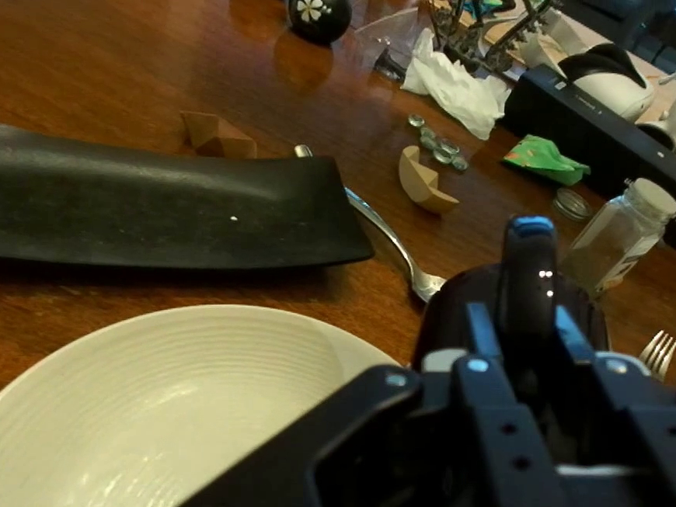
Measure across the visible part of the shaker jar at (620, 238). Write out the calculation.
Actual span ≈ 4.9 cm
Endpoints: (595, 215), (640, 256)
Apparent span = √((640 - 595)² + (256 - 215)²) = 61 px
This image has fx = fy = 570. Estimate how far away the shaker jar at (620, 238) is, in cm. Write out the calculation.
Distance from the camera = focal length · actual span / apparent span = 570 · 4.9 / 61 = 45.8 cm
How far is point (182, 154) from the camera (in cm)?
39.8
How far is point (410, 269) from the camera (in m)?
0.412
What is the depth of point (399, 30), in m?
0.632
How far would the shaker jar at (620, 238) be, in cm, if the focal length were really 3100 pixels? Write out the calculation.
Distance from the camera = focal length · actual span / apparent span = 3100 · 4.9 / 61 = 249.0 cm
